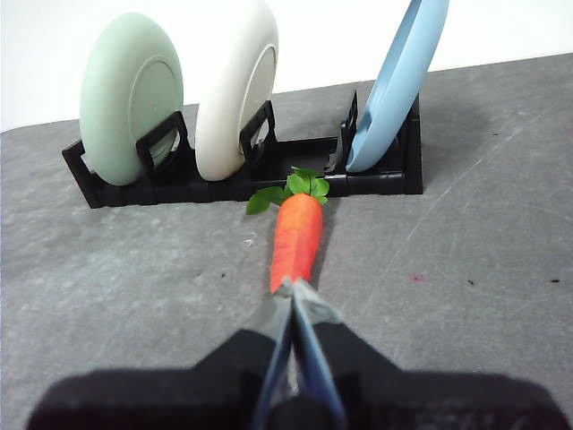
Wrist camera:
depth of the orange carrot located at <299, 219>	0.34 metres
